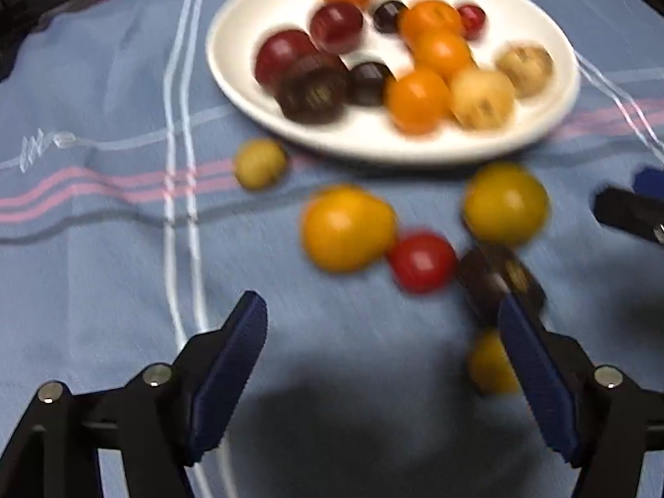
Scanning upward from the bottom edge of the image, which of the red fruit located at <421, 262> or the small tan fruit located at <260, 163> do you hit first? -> the red fruit
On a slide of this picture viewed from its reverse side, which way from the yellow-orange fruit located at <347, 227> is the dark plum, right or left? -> left
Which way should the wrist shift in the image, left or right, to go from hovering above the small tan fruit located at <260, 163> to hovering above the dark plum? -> right
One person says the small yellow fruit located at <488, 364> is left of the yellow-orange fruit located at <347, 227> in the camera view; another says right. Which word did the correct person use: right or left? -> right
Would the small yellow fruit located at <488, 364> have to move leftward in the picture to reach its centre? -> yes
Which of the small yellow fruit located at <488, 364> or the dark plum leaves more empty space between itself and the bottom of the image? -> the dark plum
